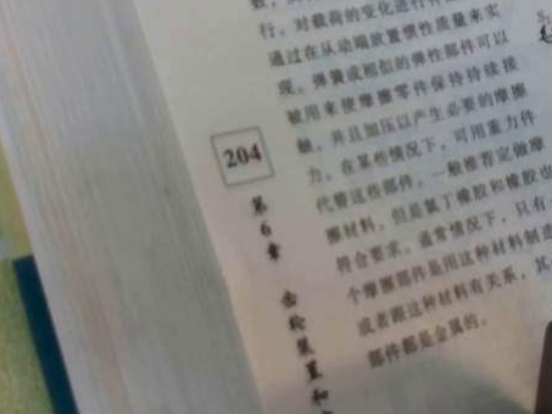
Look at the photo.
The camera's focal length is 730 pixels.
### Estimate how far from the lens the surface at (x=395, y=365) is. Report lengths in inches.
4.5 in

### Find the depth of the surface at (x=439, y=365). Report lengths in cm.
11.7 cm

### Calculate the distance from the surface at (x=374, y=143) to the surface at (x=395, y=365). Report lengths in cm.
3.6 cm

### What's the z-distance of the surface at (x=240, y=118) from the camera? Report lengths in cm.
11.6 cm

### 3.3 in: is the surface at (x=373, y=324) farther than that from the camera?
Yes

